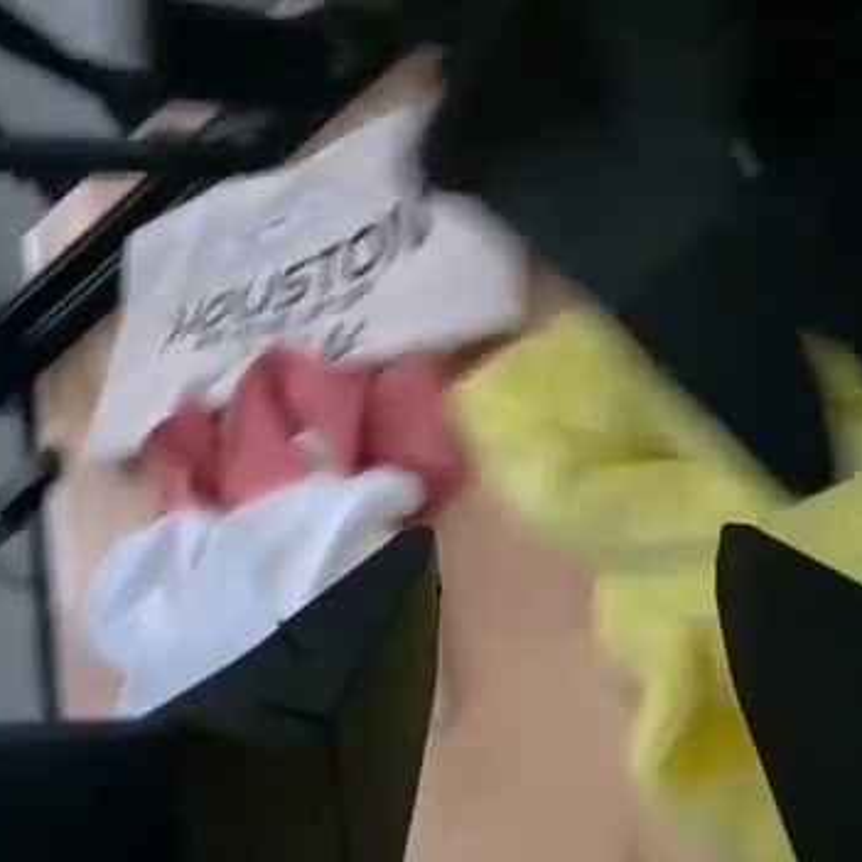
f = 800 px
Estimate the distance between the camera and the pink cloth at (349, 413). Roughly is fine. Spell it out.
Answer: thirty-six centimetres
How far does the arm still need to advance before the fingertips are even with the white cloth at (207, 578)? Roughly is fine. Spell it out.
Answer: eighteen centimetres
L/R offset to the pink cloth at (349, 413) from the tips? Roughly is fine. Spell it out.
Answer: nine centimetres to the left
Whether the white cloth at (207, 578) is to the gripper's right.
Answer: no
